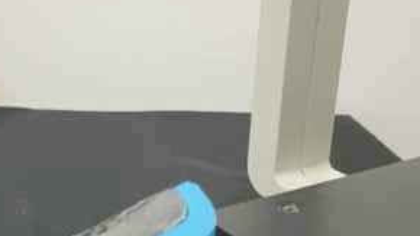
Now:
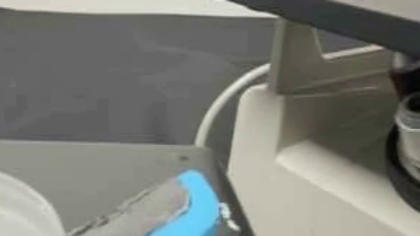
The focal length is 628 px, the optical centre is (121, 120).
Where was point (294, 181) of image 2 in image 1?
out of view
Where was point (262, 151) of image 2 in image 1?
out of view
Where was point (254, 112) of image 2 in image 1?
out of view
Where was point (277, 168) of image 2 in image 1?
out of view
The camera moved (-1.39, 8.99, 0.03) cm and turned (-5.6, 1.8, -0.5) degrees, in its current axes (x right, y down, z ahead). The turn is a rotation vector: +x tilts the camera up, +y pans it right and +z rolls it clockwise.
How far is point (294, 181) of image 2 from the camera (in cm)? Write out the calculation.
In image 1: out of view, so can't triangulate
Depth ≈ 33.2 cm
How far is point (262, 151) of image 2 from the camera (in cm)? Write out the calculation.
In image 1: out of view, so can't triangulate
Depth ≈ 35.2 cm
